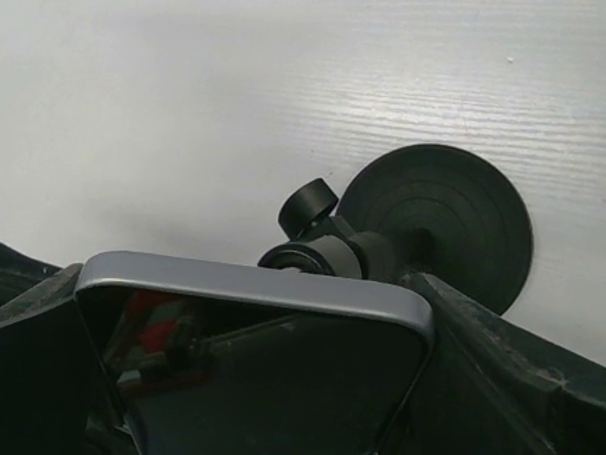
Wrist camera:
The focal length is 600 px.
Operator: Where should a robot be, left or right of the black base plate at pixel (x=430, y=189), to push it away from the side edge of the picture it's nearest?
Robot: Right.
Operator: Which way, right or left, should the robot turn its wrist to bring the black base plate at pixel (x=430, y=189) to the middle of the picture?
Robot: Right.
